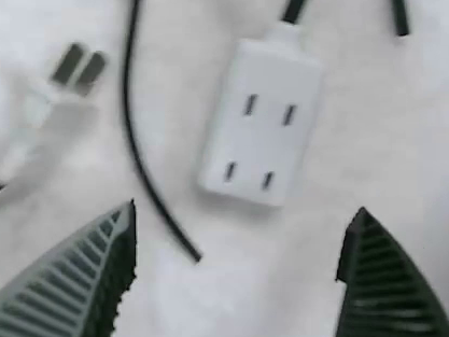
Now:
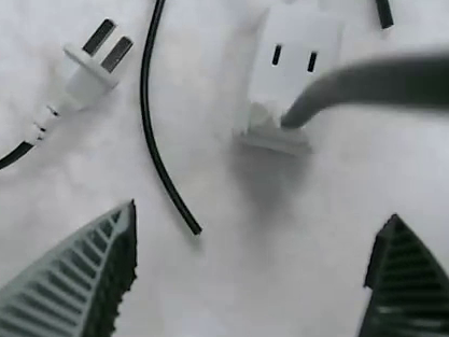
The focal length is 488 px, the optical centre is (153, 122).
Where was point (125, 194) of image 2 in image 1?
hidden
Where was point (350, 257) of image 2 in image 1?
hidden
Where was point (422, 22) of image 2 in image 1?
[440, 22]
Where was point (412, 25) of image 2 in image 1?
[429, 26]
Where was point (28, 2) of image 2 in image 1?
out of view
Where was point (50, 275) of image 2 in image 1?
on the gripper
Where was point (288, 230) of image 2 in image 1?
[282, 238]
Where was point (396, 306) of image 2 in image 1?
on the gripper
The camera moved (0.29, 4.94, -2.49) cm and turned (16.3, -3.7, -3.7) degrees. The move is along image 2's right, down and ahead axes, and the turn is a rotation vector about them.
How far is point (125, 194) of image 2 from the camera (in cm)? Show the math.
In image 1: hidden, so can't triangulate
Depth: about 17.4 cm
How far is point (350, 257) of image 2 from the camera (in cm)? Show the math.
In image 1: hidden, so can't triangulate
Depth: about 16.8 cm
